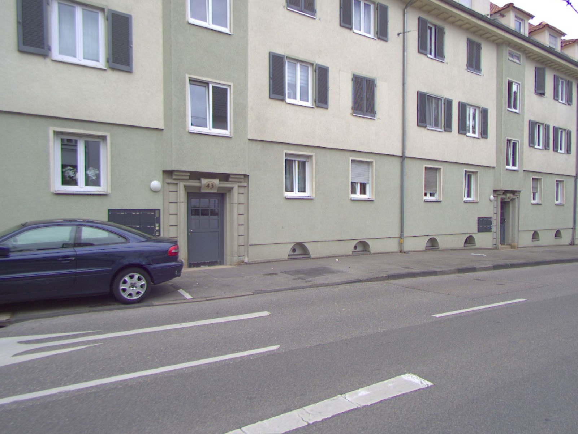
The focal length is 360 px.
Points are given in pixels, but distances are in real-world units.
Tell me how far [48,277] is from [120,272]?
3.42ft

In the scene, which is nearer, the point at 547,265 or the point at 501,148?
the point at 547,265

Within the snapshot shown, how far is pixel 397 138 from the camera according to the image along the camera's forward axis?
1443 cm

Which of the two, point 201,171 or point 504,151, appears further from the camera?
point 504,151

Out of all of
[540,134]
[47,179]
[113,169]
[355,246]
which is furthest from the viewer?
[540,134]

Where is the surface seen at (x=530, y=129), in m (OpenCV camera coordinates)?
(13.73, -4.78, 20.65)

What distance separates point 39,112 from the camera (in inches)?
316

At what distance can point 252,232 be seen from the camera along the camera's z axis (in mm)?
11053

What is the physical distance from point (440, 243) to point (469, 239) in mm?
2370

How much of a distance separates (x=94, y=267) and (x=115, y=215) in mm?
3454

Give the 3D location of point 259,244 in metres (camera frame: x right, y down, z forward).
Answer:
(-0.94, 0.84, 11.22)

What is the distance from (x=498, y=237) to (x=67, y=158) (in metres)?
20.3

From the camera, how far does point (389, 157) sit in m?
14.3

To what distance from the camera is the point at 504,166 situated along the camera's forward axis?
60.7 ft

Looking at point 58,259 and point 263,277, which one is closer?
point 58,259

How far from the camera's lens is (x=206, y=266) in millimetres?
9692

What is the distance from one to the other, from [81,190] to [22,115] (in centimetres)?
193

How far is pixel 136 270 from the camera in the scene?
614 centimetres

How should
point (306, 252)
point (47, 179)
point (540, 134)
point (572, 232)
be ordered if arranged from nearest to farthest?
point (47, 179)
point (306, 252)
point (540, 134)
point (572, 232)

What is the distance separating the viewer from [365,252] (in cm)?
1278

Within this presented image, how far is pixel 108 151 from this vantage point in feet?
28.9

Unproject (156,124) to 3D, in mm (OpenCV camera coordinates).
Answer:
(-3534, -2365, 9440)

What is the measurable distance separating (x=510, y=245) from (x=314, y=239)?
12.6m
